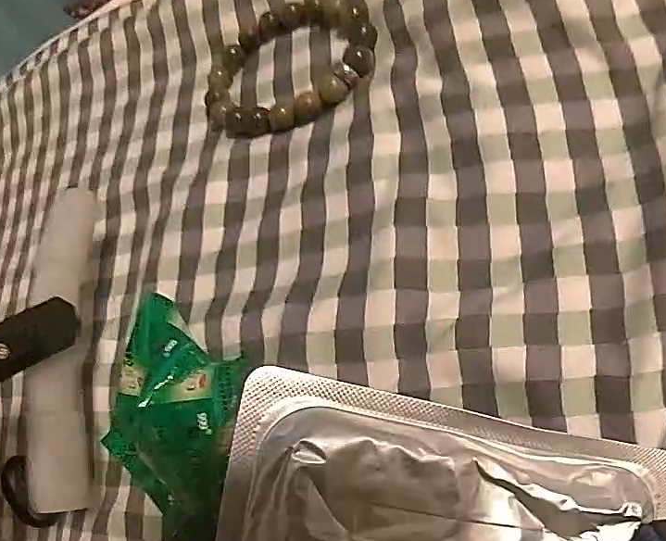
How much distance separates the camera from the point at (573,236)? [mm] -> 170 mm.
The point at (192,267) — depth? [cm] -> 24.0 cm.
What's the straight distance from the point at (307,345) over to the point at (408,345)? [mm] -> 37 mm.
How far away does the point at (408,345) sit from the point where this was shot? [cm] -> 18.3 cm.
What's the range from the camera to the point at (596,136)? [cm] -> 17.7 cm.
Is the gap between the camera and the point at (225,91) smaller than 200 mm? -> No.
